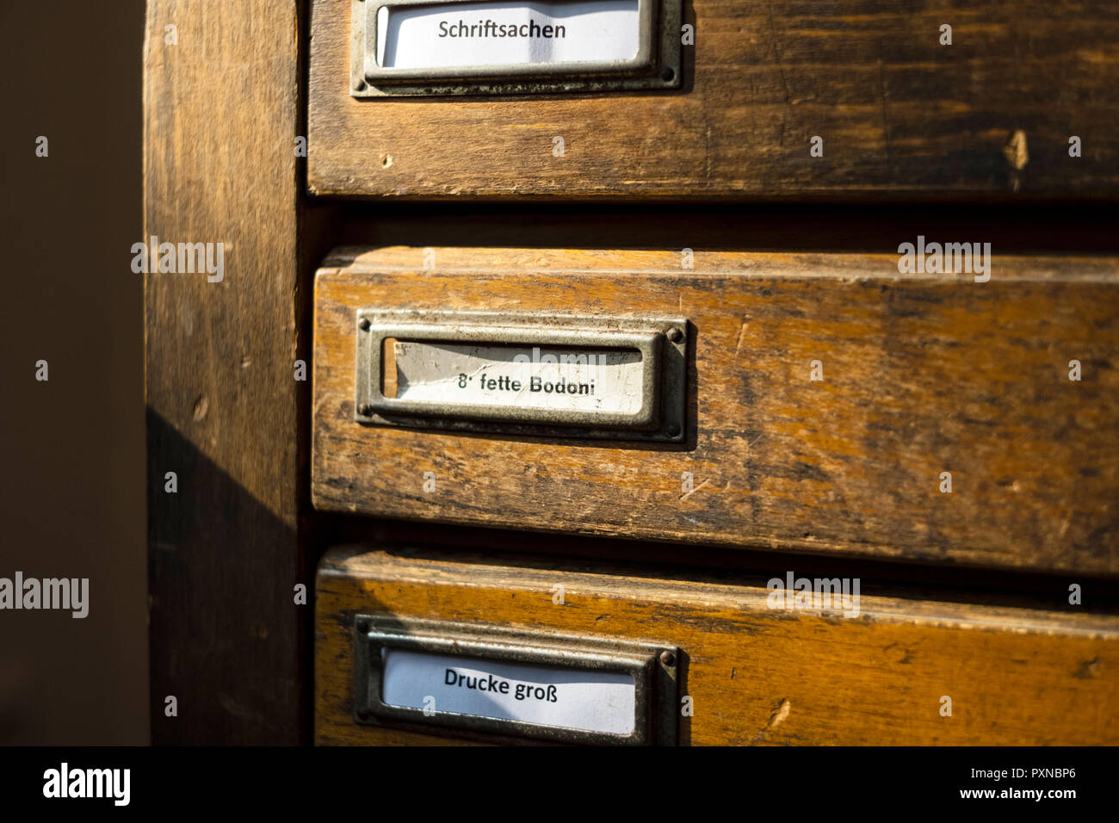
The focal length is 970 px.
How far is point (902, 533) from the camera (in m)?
0.207
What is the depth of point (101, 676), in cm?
31.4
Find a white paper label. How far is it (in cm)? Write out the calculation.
Position in the image: (510, 691)
Edges: (384, 675), (634, 707)
Size in the image = √((634 − 384)² + (707 − 675)²) = 252 px
Physical size ≈ 6.0 cm
Distance from the camera = focal length × physical size ÷ size in the image = 970 × 6.0 ÷ 252 = 23.1 cm
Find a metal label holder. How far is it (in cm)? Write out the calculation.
Position in the image: (528, 332)
Edges: (357, 363), (686, 380)
Size in the image = √((686 − 357)² + (380 − 363)²) = 329 px
Physical size ≈ 7.5 cm
Distance from the camera = focal length × physical size ÷ size in the image = 970 × 7.5 ÷ 329 = 22.1 cm
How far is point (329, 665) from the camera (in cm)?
24.3
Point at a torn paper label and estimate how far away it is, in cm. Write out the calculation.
Position in the image: (521, 376)
Edges: (386, 365), (641, 383)
Size in the image = √((641 − 386)² + (383 − 365)²) = 256 px
Physical size ≈ 5.8 cm
Distance from the camera = focal length × physical size ÷ size in the image = 970 × 5.8 ÷ 256 = 22.0 cm
